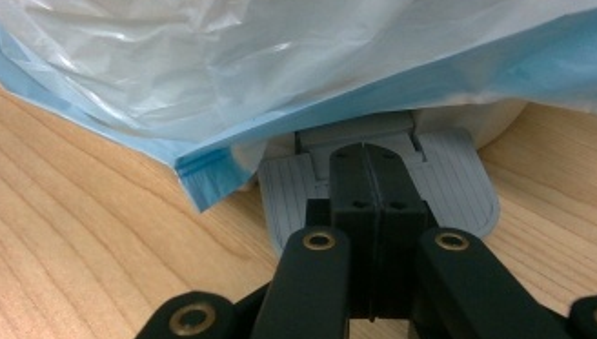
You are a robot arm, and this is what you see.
> In this photo, does the spot at pixel 75,137 lie less than 30 centimetres from the point the shot was taken from?
Yes.
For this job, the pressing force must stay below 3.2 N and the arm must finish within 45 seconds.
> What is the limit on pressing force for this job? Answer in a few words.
Below 3.2 N
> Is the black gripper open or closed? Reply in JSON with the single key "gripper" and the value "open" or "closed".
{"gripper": "closed"}
> What's the z-distance of the spot at pixel 11,321 from the camera? Use a full sentence.
The spot at pixel 11,321 is at a depth of 11.4 centimetres.
> Given the grey ribbed foot pedal seen at 459,184 and the spot at pixel 346,15, return the one closer to the camera. Use a full sentence.
Between the grey ribbed foot pedal seen at 459,184 and the spot at pixel 346,15, the lens is nearest to the spot at pixel 346,15.
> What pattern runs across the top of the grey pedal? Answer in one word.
Lines
> In this picture, how far from the camera is the hanging liner seen at 301,44? Use a full sentence.
Looking through the camera, the hanging liner seen at 301,44 is about 7.6 centimetres away.
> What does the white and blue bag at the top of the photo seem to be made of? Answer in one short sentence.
It seems to be made of thin plastic film.
